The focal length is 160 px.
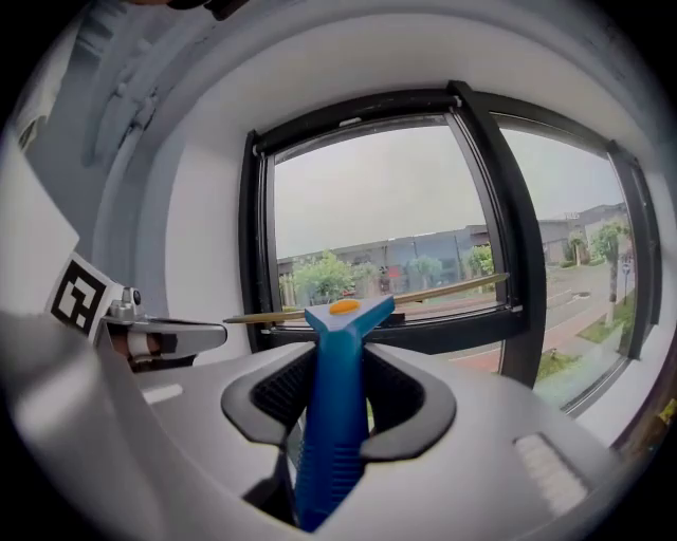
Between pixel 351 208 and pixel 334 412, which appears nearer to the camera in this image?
pixel 334 412

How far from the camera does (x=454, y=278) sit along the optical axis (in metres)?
0.44

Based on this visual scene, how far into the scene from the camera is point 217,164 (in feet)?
1.33

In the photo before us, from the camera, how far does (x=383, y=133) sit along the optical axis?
49.3 centimetres

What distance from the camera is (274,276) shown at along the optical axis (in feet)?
1.79

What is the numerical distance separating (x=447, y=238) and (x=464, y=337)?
30.2 cm

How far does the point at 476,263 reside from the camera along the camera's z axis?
42.0 centimetres

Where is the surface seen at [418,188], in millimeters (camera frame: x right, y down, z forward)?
(265, -269, 475)

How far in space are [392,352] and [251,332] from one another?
53.9 cm

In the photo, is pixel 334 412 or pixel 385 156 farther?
pixel 385 156

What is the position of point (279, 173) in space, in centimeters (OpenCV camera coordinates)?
(-26.2, -41.1, 61.1)

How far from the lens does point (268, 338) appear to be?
0.50m

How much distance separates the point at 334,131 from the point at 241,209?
1.575ft

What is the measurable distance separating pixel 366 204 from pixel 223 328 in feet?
1.71

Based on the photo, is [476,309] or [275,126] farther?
[275,126]

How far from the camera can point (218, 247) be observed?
0.42 m

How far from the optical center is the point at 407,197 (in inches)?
19.13
